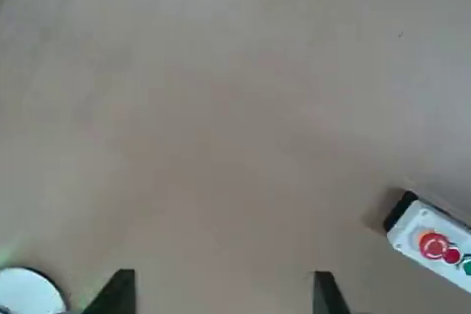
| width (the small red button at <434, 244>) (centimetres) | 3.7 |
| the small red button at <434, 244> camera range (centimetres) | 50.4 |
